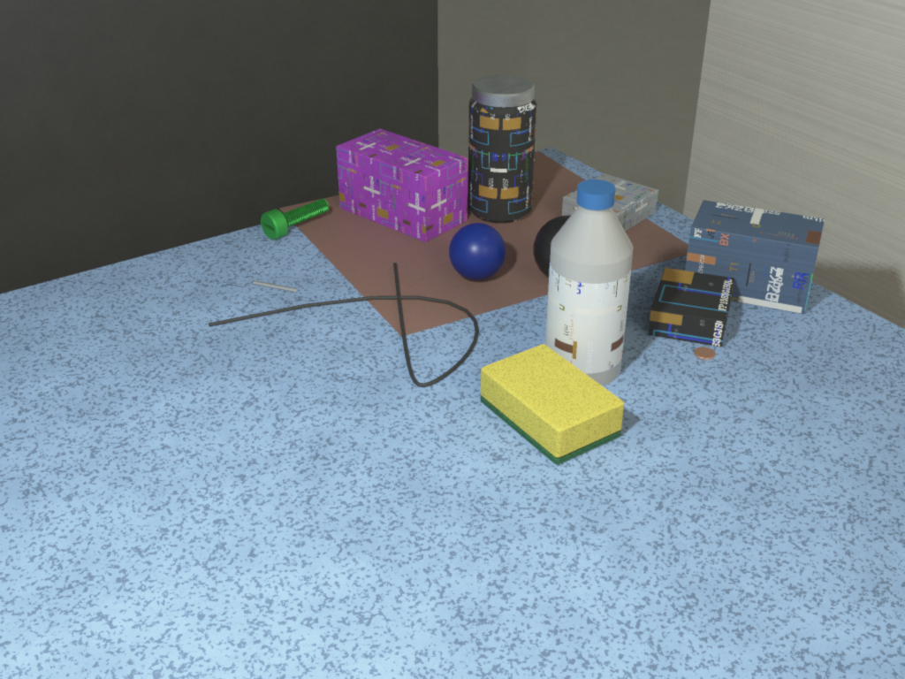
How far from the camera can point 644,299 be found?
1.03m

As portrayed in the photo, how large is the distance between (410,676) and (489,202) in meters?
0.62

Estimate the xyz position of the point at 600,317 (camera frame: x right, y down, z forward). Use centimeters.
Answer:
(12.1, -1.8, 86.4)

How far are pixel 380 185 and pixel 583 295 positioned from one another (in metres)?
0.36

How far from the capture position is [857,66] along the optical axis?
125.1 cm

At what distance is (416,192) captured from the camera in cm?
110.3

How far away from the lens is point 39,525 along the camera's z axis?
2.479 feet

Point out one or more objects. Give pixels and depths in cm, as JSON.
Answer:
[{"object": "box", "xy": [691, 307], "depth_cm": 96.0}]

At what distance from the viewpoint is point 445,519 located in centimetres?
76.1

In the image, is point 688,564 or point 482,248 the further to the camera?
point 482,248

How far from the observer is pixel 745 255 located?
0.99 metres

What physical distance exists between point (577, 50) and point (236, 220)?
3.00 metres

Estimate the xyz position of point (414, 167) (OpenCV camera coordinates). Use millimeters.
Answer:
(-40, -180, 1107)

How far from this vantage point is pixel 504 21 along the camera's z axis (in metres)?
4.54

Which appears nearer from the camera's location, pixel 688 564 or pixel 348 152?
pixel 688 564

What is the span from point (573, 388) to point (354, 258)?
346 millimetres

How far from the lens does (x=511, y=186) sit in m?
1.14

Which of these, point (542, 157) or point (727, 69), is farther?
point (727, 69)
